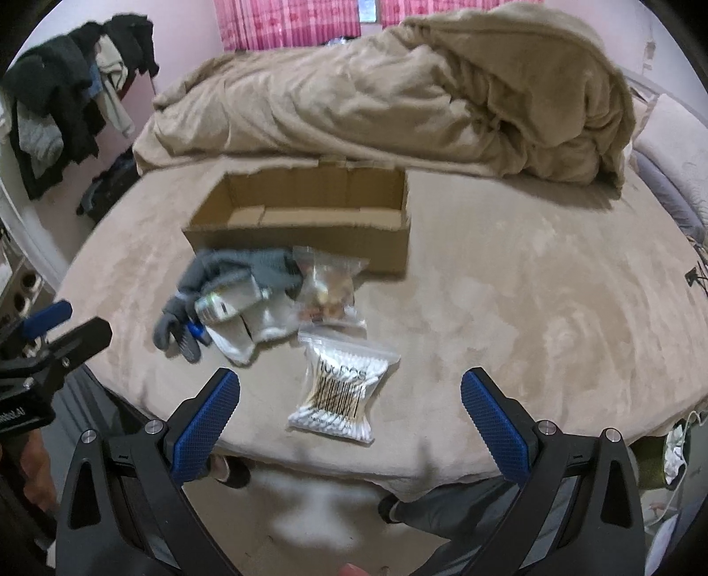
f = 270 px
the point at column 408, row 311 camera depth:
10.4 in
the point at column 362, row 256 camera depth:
10.5 in
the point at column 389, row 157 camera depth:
16.9 in
